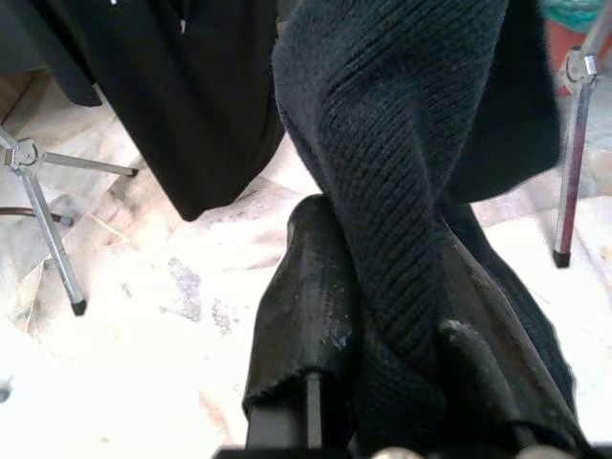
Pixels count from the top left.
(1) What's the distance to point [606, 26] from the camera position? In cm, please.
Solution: Point [606, 26] sits about 58.3 cm away.
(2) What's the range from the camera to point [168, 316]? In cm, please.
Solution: It's roughly 84.7 cm from the lens.
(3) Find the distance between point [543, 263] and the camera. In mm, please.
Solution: Looks like 772 mm.
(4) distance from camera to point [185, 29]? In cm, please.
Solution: Approximately 59.0 cm.
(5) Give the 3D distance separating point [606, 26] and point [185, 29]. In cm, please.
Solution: Close to 64.6 cm.
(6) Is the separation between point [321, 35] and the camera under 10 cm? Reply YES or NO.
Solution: YES
